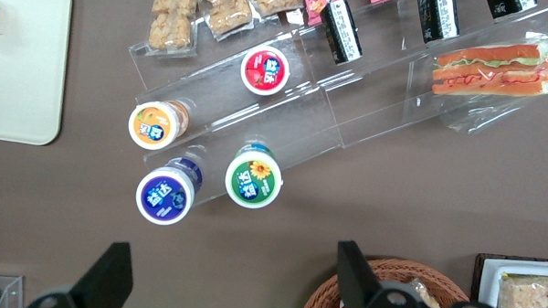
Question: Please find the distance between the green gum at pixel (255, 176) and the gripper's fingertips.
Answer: around 7.4 inches

